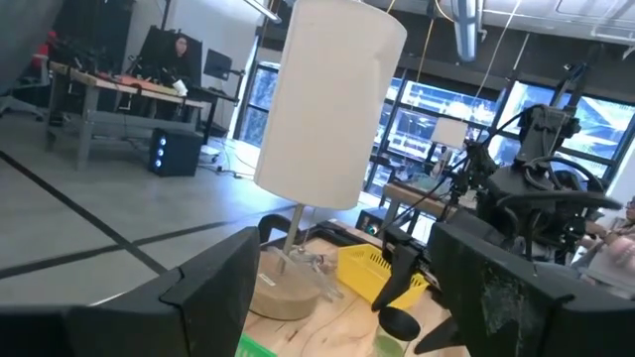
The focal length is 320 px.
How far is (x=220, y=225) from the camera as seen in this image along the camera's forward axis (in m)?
2.84

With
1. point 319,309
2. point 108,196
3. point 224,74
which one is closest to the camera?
point 319,309

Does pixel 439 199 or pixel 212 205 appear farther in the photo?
pixel 212 205

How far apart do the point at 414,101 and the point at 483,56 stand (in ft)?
3.26

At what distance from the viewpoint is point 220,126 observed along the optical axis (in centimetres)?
499.1

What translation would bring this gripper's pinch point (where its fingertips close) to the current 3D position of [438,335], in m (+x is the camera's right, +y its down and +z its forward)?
(0.104, 0.130, 0.199)

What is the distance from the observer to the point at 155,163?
3584 mm

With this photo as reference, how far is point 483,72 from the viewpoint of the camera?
4.06m

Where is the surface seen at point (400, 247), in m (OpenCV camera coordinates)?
(0.095, 0.078, 0.377)

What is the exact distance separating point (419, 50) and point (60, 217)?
4.31m

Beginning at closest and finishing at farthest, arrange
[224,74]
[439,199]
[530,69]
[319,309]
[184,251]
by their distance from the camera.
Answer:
[319,309], [439,199], [184,251], [530,69], [224,74]

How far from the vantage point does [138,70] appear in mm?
3514

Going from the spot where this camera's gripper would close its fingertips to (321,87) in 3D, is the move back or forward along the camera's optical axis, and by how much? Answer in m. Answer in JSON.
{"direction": "forward", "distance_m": 0.277}

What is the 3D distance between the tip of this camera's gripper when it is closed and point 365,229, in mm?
2779

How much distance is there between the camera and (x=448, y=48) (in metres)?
4.19

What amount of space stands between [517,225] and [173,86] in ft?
12.77

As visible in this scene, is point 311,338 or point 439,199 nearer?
point 311,338

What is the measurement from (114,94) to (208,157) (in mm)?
1631

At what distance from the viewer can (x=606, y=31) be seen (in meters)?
3.37

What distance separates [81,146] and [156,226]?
4.583ft

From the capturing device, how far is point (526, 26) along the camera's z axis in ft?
11.93

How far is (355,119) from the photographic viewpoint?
405 millimetres

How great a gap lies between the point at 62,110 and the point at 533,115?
432.5cm

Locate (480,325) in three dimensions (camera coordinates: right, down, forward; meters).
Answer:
(0.040, 0.036, 0.079)

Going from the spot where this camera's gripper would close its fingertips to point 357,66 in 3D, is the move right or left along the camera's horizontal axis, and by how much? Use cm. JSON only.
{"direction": "right", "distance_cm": 3.5}

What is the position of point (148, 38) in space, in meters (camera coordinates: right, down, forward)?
(-1.936, -1.620, 3.595)

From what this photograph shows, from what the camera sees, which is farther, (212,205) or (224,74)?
(224,74)
